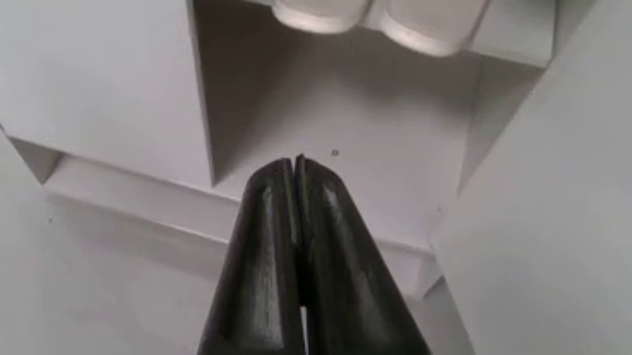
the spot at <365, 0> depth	47.9cm
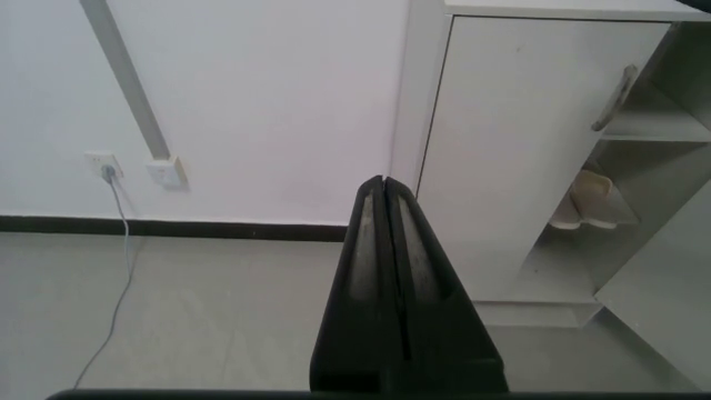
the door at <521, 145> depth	52.4cm
